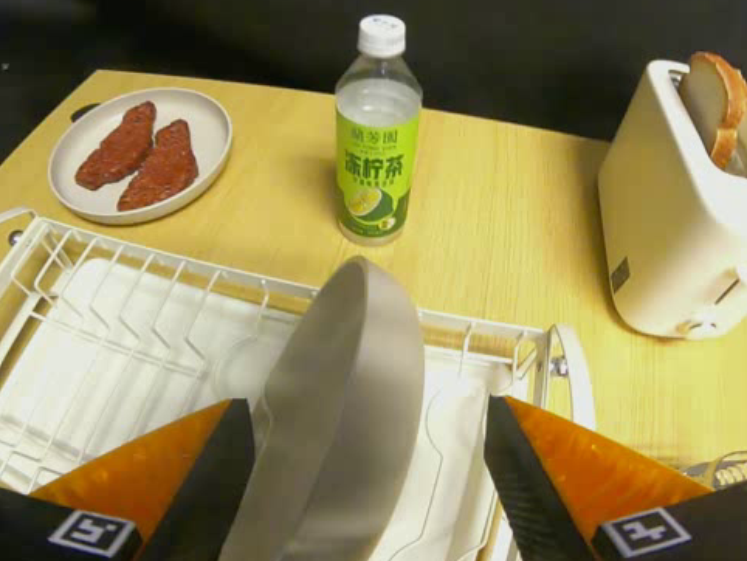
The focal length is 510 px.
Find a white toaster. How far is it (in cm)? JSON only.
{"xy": [704, 223], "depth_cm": 27.0}
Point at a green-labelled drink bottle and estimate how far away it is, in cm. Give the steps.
Location: (377, 132)
Endpoints: (335, 129), (417, 129)
Span in pixels = 417 − 335 = 82 px
Physical span ≈ 5.4 cm
Depth = focal length × physical span ÷ span in pixels = 510 × 5.4 ÷ 82 = 33.6 cm
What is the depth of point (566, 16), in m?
0.504
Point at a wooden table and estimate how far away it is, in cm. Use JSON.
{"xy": [523, 219], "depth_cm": 44.7}
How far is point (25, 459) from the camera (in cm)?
25.0
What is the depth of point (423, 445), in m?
0.286
